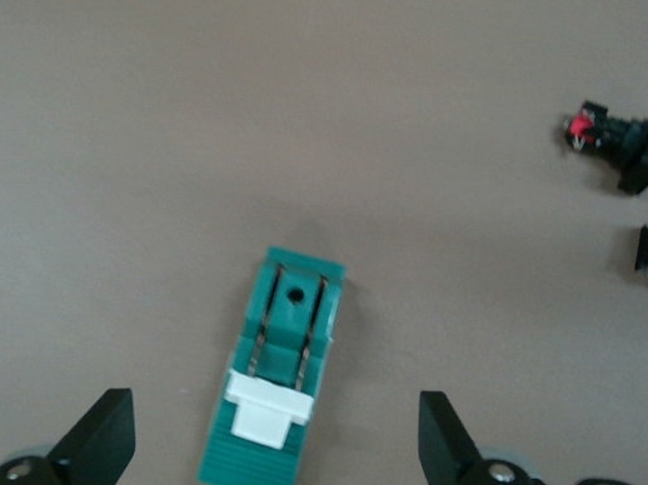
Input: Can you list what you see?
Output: Teal and white part, black and red object, black item at the right edge, gripper fingers
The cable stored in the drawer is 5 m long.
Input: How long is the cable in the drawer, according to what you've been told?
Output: The cable in the drawer is 5 m long.
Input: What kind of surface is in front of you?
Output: It is a plain, flat, greyish-beige surface.
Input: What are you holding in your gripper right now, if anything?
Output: Nothing
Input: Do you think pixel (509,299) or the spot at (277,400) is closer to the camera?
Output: spot at (277,400)
